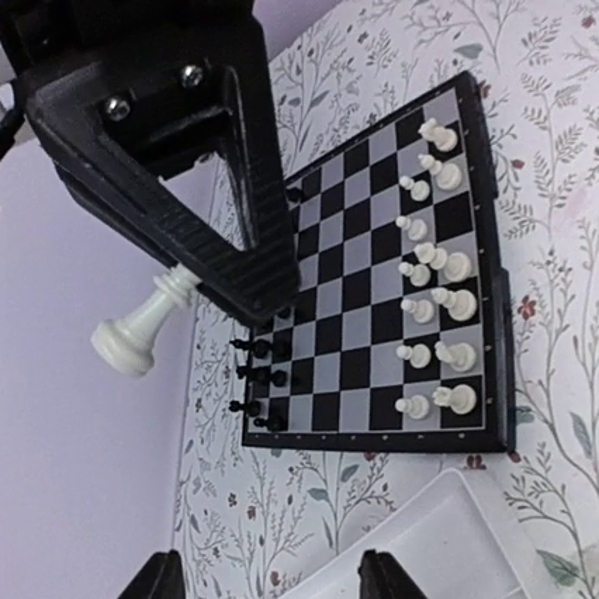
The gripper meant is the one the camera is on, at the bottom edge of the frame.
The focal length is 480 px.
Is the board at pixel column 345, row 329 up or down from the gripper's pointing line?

down

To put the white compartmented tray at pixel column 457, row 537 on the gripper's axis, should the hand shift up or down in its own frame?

down

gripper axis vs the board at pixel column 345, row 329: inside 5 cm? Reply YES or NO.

NO.

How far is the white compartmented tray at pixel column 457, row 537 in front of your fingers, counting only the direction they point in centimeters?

12.4

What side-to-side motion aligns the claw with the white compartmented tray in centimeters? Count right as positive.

11.7

